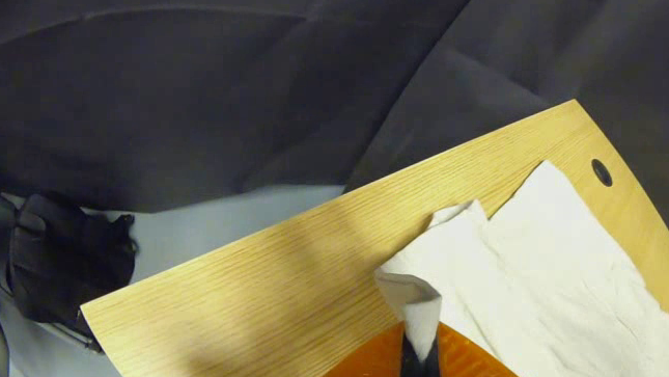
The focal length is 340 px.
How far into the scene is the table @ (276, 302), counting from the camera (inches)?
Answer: 8.2
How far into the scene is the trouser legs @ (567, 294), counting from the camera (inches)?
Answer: 10.2
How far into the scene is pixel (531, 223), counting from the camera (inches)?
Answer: 11.8
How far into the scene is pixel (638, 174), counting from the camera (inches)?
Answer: 17.8
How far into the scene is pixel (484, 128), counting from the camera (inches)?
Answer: 25.2
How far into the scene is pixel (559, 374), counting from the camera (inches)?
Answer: 8.0
